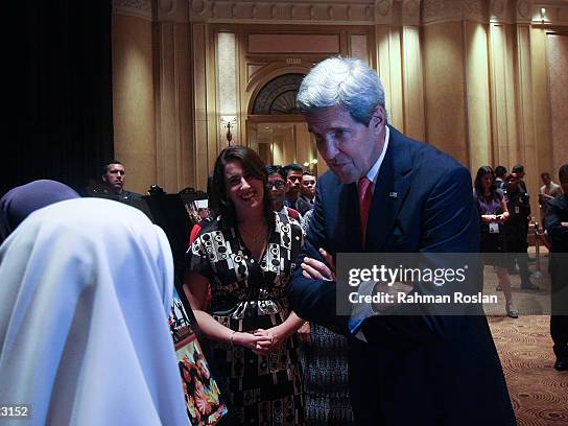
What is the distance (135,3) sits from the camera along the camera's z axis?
11869 millimetres

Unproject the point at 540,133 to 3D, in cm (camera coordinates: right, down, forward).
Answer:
(621, -194, 1357)

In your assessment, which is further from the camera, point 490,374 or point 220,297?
point 220,297

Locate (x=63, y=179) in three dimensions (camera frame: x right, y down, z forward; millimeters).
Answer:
(-2796, -430, 7036)

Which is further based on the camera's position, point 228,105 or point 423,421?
point 228,105

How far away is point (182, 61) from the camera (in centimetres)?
1251

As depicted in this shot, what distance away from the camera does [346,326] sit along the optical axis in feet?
4.71

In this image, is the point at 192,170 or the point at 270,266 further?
the point at 192,170

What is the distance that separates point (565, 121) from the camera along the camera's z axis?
1386 centimetres

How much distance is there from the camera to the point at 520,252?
791cm

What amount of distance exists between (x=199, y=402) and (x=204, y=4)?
481 inches

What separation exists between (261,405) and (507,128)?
1238 centimetres

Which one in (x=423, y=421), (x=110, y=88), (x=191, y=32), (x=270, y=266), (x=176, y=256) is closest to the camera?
(x=423, y=421)

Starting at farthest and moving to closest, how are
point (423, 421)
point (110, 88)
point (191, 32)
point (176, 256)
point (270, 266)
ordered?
point (191, 32)
point (110, 88)
point (176, 256)
point (270, 266)
point (423, 421)

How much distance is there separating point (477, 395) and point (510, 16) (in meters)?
13.8

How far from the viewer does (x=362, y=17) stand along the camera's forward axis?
13.2 meters

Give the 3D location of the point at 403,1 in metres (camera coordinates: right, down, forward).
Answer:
(2.78, -4.92, 13.01)

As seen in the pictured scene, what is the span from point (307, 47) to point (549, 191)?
6228mm

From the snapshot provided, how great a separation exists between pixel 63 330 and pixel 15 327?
0.24 ft

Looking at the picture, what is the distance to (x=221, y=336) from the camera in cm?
226

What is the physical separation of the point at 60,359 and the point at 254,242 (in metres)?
1.54

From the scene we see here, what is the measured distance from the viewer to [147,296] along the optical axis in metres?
1.02

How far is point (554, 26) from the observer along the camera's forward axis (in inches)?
541
